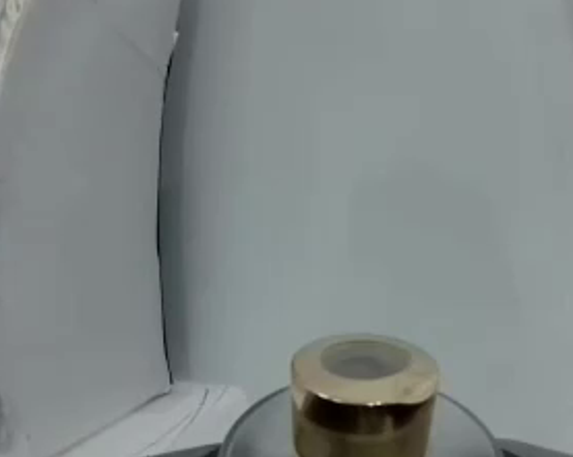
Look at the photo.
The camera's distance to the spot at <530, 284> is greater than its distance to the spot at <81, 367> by seven centimetres.
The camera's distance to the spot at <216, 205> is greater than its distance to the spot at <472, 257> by eight centimetres.
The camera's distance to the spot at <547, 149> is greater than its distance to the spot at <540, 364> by four centimetres.
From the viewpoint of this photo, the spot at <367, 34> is thirty-eight centimetres away.
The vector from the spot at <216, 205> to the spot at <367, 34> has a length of twenty-nine centimetres.
